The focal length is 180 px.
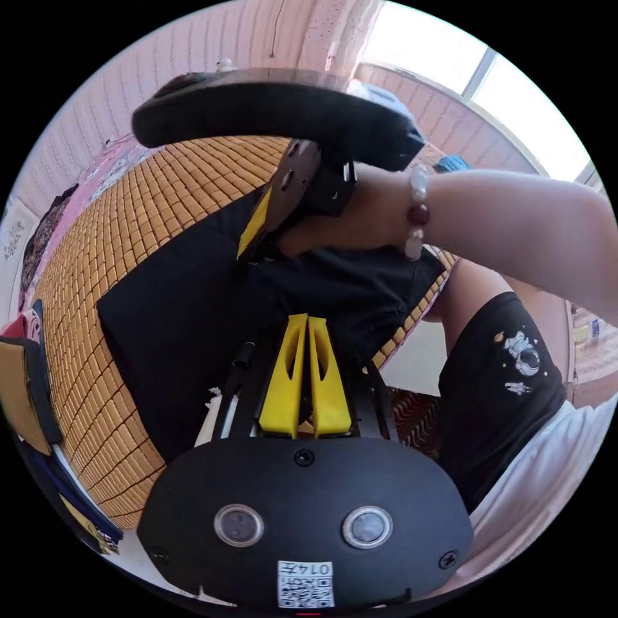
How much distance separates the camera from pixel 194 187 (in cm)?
28.2

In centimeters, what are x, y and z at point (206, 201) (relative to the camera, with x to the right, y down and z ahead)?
(-20.3, -22.1, 27.4)

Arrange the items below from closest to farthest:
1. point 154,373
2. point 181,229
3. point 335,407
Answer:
point 335,407 → point 154,373 → point 181,229

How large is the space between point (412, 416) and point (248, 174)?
0.664m

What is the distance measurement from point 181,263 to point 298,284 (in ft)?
0.606

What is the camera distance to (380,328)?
0.238m

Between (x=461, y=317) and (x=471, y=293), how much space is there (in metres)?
0.055

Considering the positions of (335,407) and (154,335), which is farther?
(154,335)

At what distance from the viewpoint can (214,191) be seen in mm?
283

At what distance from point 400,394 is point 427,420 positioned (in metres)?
0.154

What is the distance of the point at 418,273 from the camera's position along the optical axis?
273mm

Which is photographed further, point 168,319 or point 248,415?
point 168,319

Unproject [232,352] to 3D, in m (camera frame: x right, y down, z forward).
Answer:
(-0.097, 0.044, 0.206)

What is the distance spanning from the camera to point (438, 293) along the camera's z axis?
12.24 inches

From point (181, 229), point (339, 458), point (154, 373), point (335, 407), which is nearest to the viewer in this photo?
point (339, 458)

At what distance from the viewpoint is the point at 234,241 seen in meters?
0.247

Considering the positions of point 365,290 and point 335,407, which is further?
point 365,290

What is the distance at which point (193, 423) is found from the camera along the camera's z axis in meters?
0.174

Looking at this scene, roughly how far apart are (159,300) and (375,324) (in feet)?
1.019

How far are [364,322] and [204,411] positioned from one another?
0.770 ft

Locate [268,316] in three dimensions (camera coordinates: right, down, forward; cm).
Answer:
(-5.4, 0.1, 22.3)

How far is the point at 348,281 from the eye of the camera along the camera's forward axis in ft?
0.810

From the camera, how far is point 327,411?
6.6cm
